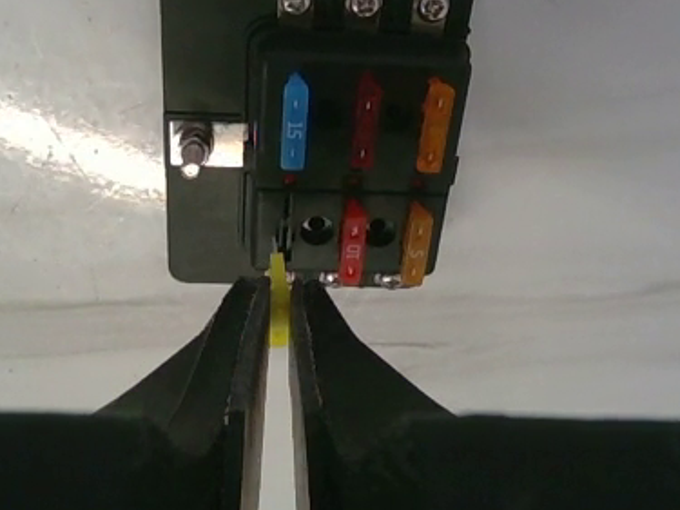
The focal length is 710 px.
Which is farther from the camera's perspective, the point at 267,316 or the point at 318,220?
the point at 318,220

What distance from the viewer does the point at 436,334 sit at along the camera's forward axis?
0.22m

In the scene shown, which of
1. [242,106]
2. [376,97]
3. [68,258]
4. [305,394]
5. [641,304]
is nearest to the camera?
[305,394]

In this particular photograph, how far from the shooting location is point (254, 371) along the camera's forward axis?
9.3 cm

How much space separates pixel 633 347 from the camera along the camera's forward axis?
229 mm

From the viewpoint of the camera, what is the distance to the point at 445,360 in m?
0.23

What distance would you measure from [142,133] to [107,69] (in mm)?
18

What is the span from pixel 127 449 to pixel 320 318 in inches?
3.29

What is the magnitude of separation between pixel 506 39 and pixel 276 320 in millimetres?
96

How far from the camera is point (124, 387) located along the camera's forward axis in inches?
8.72

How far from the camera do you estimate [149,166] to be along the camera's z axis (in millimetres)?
180

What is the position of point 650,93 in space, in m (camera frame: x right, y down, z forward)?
(0.077, -0.041, 0.181)

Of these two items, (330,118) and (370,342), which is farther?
(370,342)

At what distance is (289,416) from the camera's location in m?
0.08

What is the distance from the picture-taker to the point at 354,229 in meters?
0.17

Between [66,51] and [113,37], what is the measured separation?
1.2 centimetres

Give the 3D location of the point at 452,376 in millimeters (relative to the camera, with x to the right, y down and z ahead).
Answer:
(35, 38, 229)

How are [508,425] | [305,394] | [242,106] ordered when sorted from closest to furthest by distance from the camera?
[508,425] → [305,394] → [242,106]

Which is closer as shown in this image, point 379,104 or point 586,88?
point 379,104

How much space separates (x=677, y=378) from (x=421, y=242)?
120 millimetres

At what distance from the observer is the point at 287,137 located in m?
0.15

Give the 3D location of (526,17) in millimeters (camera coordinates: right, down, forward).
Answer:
(44, -56, 167)
